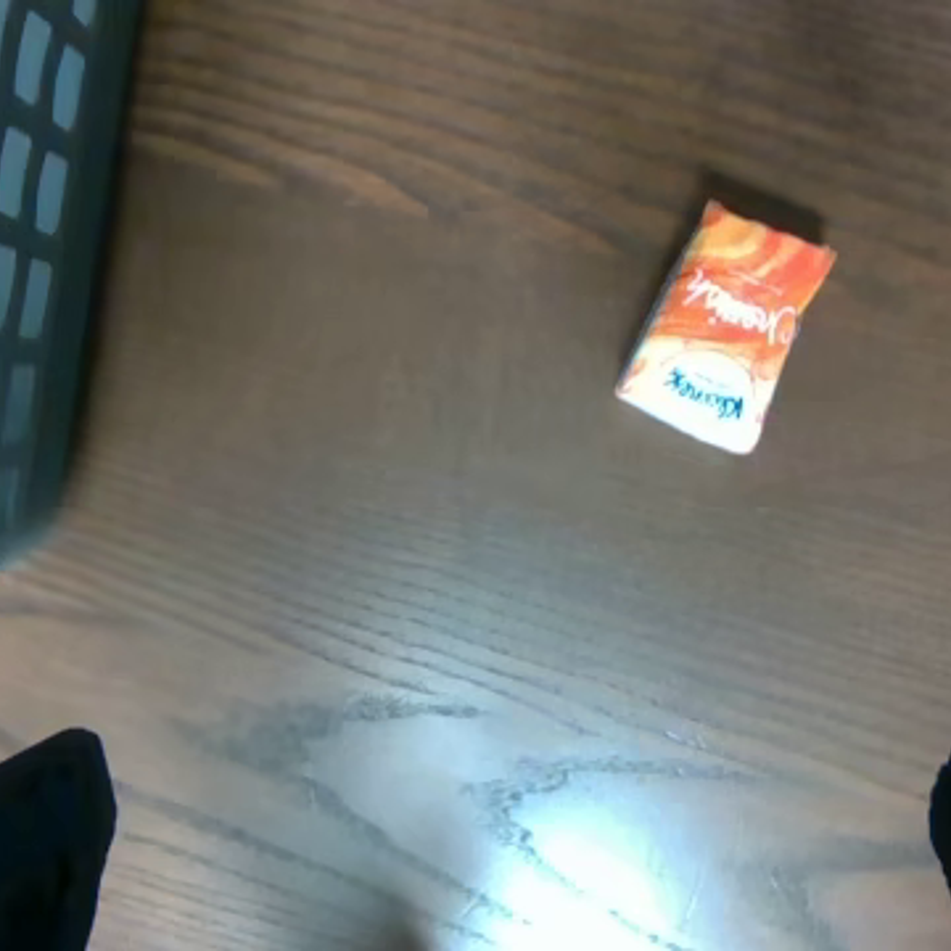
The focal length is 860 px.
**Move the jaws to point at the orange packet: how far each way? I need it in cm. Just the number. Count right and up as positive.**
7.7, 0.8

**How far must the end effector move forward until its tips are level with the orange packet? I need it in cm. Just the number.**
21.4

